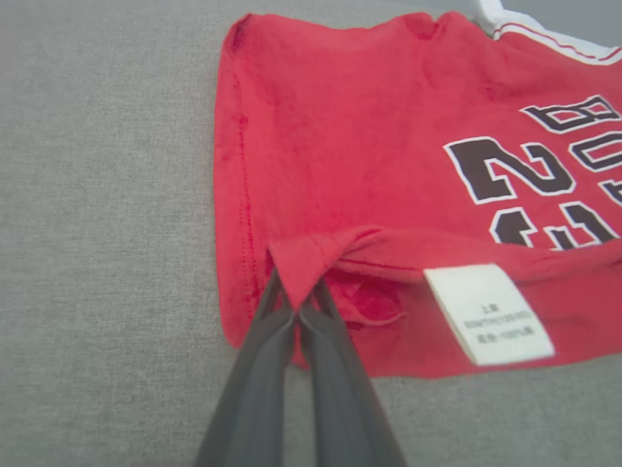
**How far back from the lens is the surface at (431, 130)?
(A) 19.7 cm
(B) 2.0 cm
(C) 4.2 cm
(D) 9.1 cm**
(A)

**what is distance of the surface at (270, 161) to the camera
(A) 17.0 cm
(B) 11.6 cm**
(A)

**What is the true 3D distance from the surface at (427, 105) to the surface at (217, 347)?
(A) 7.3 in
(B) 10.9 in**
(A)

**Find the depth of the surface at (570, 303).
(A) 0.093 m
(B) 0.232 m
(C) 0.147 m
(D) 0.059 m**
(C)

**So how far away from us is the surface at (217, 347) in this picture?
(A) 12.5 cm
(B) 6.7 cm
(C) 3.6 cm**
(A)

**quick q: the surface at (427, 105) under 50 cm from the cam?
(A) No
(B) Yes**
(B)

